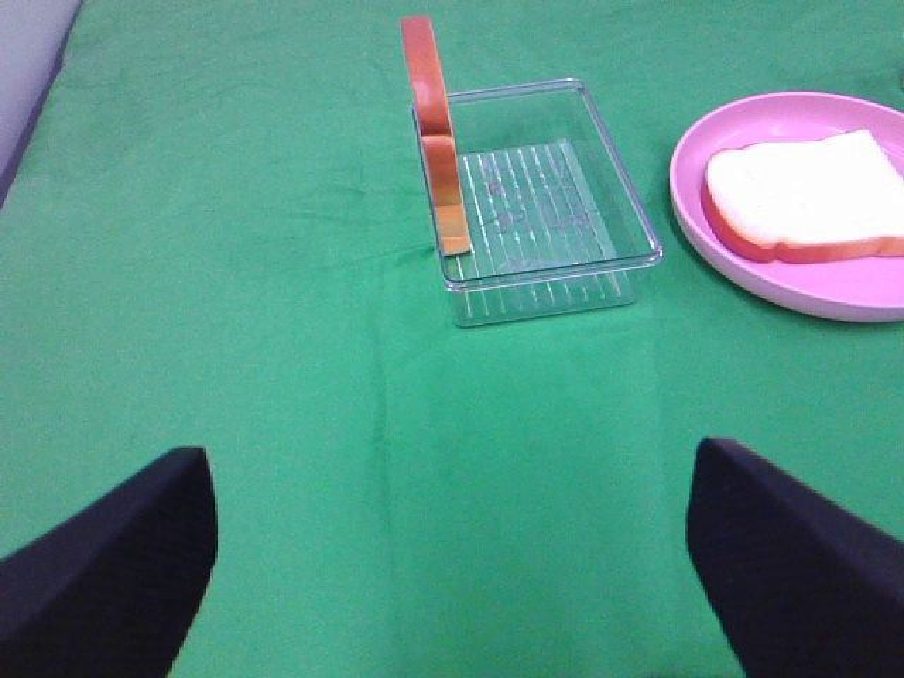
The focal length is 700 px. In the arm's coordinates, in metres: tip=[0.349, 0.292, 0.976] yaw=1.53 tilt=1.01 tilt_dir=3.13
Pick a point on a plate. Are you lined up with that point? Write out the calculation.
Plate: pixel (858, 290)
Spot straight below the gripper: below the image
Error right in the image ≈ 0.252 m
Error up in the image ≈ 0.229 m
Image right, in the arm's axes = (cos(yaw), sin(yaw)) = (cos(1.53), sin(1.53)) = (0.041, 0.999)
Image up, in the arm's axes = (-sin(yaw), cos(yaw)) = (-0.999, 0.041)
Move = error right × image right + error up × image up = 0.252 × (0.041, 0.999) + 0.229 × (-0.999, 0.041) = (-0.218, 0.261) m
Target = tip + move = (0.349, 0.292) + (-0.218, 0.261) = (0.131, 0.553) m
Length of the move = √((-0.218)² + 0.261²) = 0.340 m
Lined up (within 0.02 m)? 0.340 ≥ 0.02, so no
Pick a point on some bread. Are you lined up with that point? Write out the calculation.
Bread: pixel (786, 201)
Spot straight below the gripper: below the image
Error right in the image ≈ 0.218 m
Error up in the image ≈ 0.291 m
Image right, in the arm's axes = (cos(yaw), sin(yaw)) = (cos(1.53), sin(1.53)) = (0.041, 0.999)
Image up, in the arm's axes = (-sin(yaw), cos(yaw)) = (-0.999, 0.041)
Move = error right × image right + error up × image up = 0.218 × (0.041, 0.999) + 0.291 × (-0.999, 0.041) = (-0.282, 0.230) m
Target = tip + move = (0.349, 0.292) + (-0.282, 0.230) = (0.067, 0.522) m
Length of the move = √((-0.282)² + 0.230²) = 0.364 m
Lined up (within 0.02 m)? 0.364 ≥ 0.02, so no
